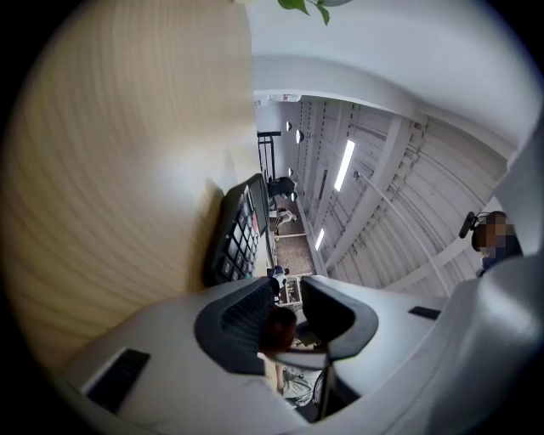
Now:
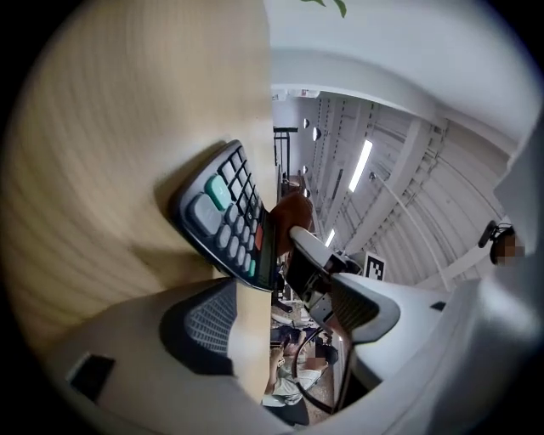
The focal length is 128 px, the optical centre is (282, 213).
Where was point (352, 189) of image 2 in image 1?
[338, 189]
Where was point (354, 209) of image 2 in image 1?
[341, 207]
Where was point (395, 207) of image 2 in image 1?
[381, 203]
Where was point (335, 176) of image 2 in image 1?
[320, 176]
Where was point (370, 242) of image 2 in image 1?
[359, 238]
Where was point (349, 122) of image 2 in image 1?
[331, 124]
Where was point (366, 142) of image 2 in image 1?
[349, 142]
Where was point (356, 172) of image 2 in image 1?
[341, 172]
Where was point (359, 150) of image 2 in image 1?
[342, 150]
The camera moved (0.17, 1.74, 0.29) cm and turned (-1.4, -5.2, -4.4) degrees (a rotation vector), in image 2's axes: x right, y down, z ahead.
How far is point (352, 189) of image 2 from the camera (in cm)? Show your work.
Same point in image 1: (338, 189)
Lens distortion: too large to triangulate
Depth ≈ 287.9 cm
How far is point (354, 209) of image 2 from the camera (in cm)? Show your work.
Same point in image 1: (341, 207)
Lens distortion: small
Corrected for the turn = (341, 207) rotated by (1.4, 5.2, 4.4) degrees = (356, 209)
Parallax in x = 356 − 354 = 2 px, too small to triangulate
Depth ≈ 379.6 cm
